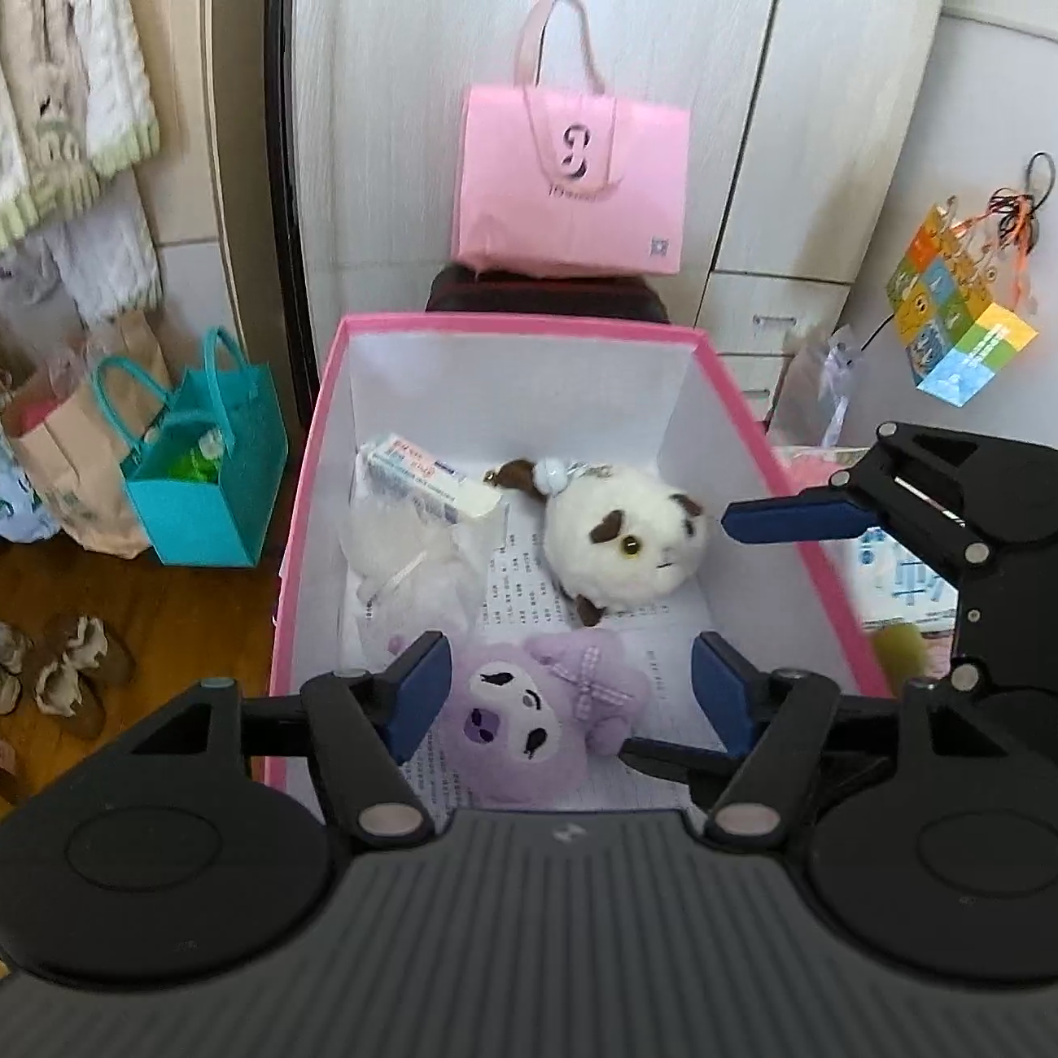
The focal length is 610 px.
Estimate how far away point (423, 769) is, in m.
0.242
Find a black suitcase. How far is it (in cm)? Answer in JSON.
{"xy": [456, 291], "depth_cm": 80.8}
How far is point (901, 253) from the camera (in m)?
0.958
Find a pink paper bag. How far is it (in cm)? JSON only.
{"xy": [569, 185], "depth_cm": 74.1}
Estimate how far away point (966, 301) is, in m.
0.695
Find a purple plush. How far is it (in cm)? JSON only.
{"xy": [609, 692], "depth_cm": 25.5}
